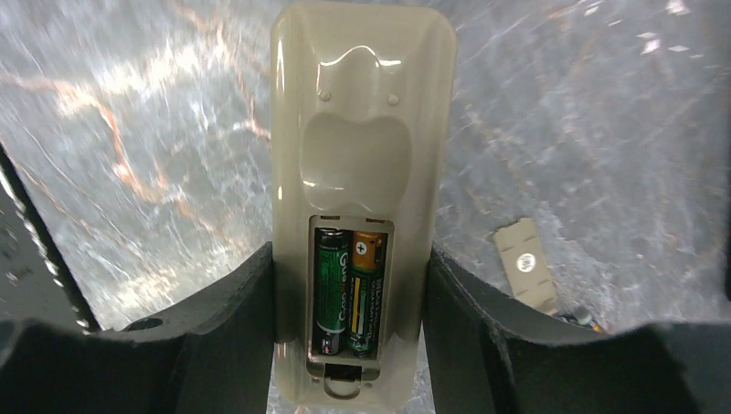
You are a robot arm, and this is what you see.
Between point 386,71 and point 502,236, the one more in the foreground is point 386,71.
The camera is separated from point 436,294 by twelve centimetres.
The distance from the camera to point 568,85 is twenty-two centimetres.
